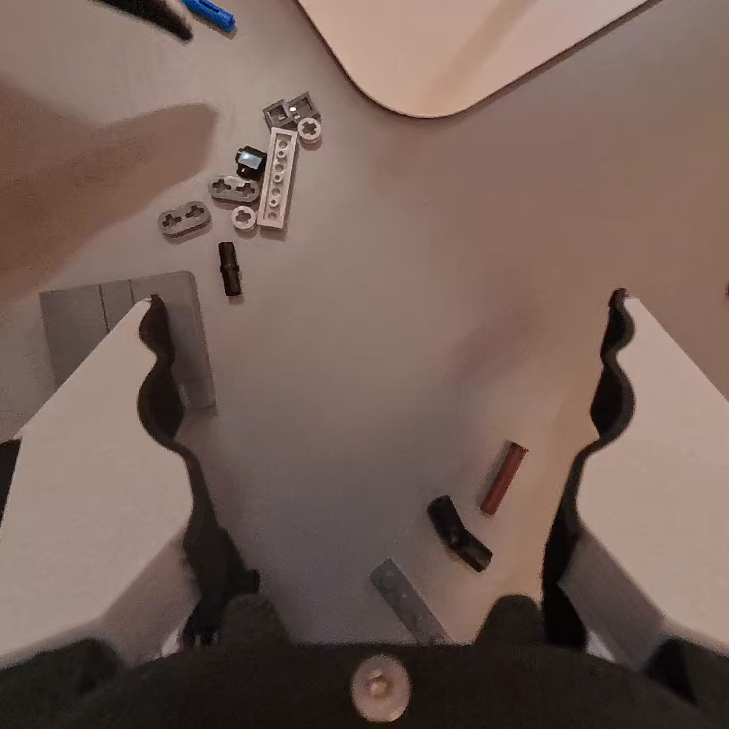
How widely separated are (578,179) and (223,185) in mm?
121

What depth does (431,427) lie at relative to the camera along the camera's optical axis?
0.540ft

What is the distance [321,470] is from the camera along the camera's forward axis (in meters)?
0.161

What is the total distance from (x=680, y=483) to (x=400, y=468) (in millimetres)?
96

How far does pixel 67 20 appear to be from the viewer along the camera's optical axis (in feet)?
0.525

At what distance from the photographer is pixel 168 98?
0.162 metres

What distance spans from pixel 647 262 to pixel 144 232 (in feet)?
0.553

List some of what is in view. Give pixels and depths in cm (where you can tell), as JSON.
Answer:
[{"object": "blue pin", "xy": [199, 4]}, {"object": "brown axle", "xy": [503, 476], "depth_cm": 16.1}, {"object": "flat grey panel", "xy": [120, 304]}, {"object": "black connector", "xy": [457, 532], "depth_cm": 15.7}]

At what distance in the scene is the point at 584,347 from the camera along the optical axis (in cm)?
17.0

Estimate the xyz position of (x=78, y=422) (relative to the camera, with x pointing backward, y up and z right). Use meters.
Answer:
(-0.088, -0.009, -0.047)

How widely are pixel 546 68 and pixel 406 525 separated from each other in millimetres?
165

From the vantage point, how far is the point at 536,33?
17.1 cm

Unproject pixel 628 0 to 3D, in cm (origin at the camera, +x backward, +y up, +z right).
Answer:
(-17.4, 13.3, 9.7)

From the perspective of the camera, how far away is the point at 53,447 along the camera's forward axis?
0.083 metres

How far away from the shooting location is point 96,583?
6.5 cm
